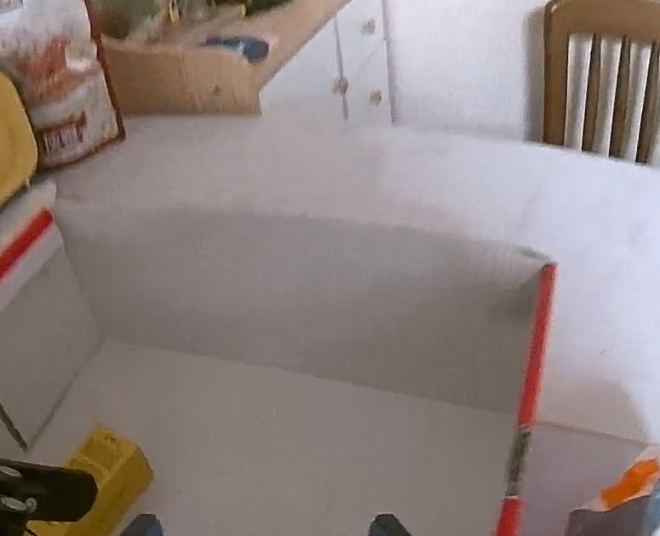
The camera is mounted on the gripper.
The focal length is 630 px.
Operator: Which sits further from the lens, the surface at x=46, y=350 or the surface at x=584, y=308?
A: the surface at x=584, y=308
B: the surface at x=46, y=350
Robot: A
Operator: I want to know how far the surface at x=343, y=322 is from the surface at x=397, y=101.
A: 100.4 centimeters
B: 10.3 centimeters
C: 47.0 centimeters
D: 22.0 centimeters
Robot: A
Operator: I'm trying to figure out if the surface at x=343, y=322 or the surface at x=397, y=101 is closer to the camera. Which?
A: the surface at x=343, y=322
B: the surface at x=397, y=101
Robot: A
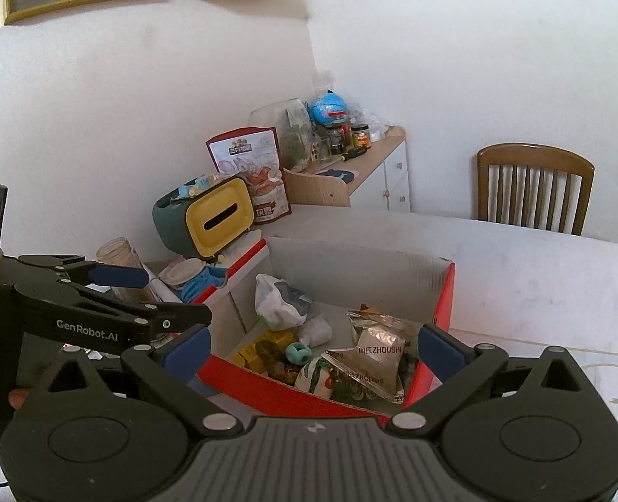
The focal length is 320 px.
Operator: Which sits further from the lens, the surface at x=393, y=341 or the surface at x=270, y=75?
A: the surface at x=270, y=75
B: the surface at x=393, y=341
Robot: A
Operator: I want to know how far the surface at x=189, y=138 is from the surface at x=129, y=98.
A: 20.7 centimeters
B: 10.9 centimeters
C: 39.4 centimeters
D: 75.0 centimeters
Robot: A
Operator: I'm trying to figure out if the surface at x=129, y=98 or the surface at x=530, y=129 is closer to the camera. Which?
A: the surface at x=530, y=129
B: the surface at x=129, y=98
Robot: B
